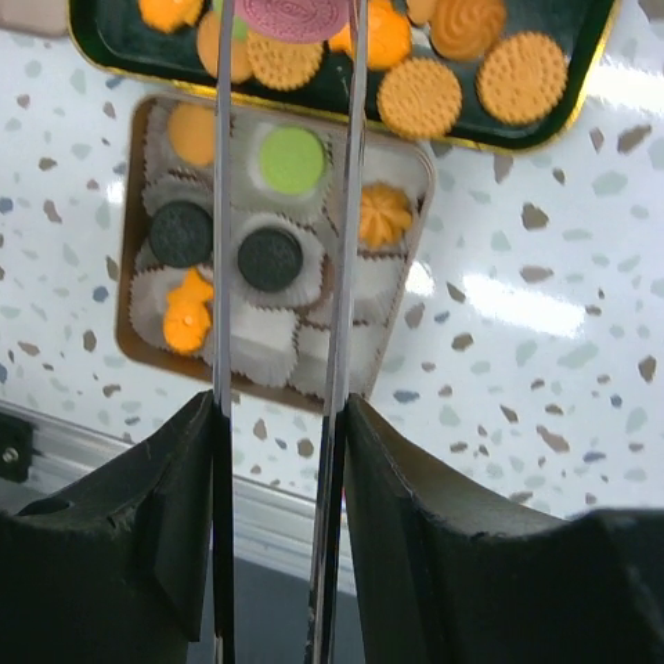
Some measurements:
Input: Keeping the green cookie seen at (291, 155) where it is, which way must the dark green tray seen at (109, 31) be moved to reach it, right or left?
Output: right
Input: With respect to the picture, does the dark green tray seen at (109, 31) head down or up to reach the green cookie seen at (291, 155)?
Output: down
